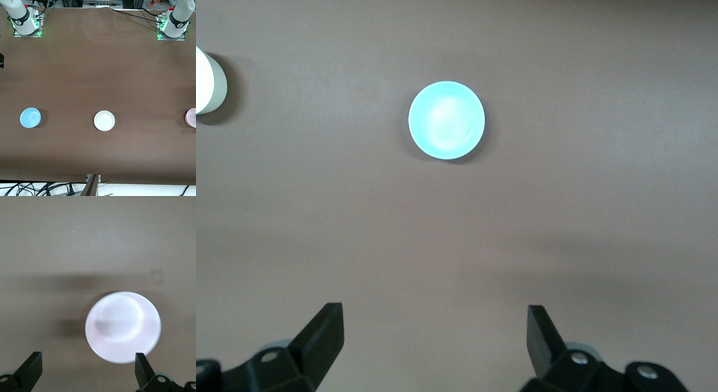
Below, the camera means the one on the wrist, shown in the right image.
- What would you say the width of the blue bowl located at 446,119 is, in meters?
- 0.124 meters
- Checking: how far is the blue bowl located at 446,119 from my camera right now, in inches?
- Maybe 20.9 inches.
